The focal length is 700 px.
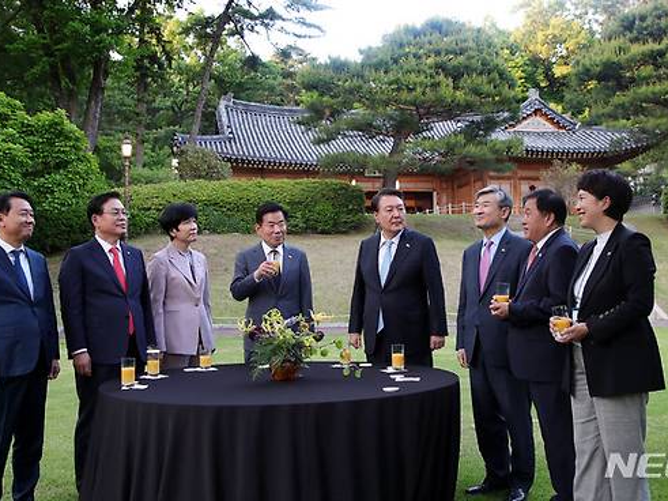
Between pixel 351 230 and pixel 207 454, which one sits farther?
pixel 351 230

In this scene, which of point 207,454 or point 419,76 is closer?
point 207,454

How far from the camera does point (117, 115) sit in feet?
90.7

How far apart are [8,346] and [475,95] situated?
1649 cm

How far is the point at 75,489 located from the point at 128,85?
25.4 m

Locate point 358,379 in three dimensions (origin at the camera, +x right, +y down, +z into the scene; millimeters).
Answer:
(122, 639, 3481)

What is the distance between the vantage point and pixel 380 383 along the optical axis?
3.34m

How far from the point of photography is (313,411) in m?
2.78

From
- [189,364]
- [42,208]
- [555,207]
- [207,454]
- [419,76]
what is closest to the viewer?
[207,454]

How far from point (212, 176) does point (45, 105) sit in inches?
226

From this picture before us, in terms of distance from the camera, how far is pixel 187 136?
2314 centimetres

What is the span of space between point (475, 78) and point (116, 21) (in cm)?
977

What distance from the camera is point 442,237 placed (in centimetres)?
2024

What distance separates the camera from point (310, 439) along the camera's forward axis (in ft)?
9.09

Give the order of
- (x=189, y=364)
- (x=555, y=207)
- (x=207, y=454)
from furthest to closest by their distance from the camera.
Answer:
(x=189, y=364)
(x=555, y=207)
(x=207, y=454)

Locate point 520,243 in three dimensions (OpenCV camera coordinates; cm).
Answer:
(109, -4, 407)

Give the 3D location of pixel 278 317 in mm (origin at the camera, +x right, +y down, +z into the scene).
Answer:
(-272, 329, 3422)

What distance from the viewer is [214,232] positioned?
63.3 feet

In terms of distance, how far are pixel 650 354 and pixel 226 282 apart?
14.0 metres

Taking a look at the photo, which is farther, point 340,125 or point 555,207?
point 340,125

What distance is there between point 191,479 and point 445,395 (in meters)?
1.21

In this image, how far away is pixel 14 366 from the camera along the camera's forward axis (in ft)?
12.2

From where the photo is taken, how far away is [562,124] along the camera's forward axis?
1018 inches
